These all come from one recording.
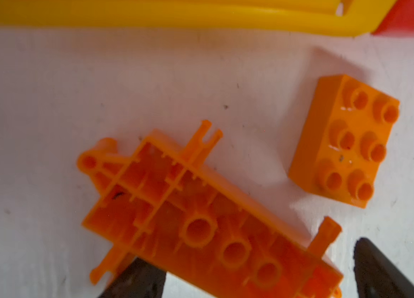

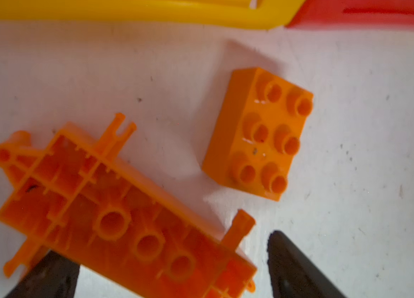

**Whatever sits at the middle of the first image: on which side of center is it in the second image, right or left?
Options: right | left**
left

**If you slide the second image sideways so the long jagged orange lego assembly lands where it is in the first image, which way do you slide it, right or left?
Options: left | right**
right

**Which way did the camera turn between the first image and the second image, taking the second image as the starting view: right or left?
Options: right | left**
left

